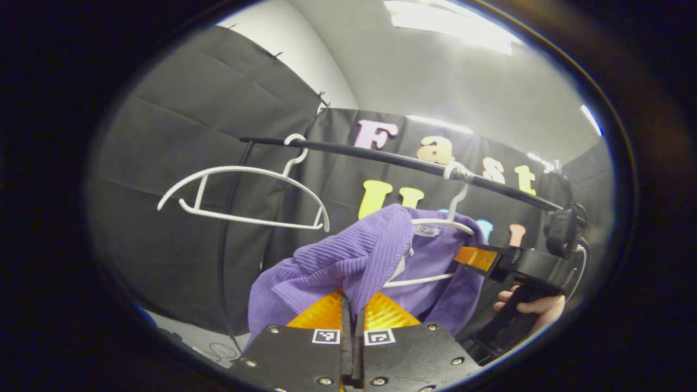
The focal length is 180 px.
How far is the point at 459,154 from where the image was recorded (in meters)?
0.826

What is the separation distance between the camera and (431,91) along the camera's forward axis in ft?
5.067

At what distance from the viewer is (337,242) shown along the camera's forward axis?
14.2cm

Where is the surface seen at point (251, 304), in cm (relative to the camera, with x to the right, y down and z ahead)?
(-9.8, 12.0, 12.3)

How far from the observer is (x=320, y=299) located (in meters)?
0.105

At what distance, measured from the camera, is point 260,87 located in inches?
27.83

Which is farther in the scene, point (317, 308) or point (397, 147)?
point (397, 147)

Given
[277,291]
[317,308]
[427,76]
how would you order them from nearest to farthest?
[317,308] → [277,291] → [427,76]

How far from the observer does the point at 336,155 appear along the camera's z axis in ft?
3.285

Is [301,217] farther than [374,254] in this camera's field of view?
Yes

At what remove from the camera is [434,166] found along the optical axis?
22.0cm

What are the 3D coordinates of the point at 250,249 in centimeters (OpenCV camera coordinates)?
(-57.0, 33.4, 86.1)

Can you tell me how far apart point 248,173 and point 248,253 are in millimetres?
514

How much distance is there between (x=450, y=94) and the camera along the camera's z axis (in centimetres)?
145.1

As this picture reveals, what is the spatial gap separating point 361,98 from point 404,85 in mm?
748

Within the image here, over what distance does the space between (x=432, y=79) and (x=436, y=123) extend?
1.106m

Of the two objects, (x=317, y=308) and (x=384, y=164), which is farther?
(x=384, y=164)

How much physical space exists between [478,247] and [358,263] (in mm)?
182

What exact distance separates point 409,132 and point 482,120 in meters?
1.683

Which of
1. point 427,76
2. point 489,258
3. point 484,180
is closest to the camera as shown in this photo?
point 489,258

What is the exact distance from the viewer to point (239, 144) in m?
0.724

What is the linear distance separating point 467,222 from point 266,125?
1040mm

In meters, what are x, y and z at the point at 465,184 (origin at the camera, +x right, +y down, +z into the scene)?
(0.163, -0.024, 0.203)
